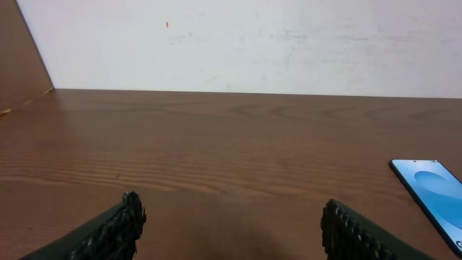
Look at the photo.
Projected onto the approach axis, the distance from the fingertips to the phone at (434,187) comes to 18.0 centimetres.
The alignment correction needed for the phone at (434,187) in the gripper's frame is 27.5 centimetres to the right and 13.7 centimetres down.
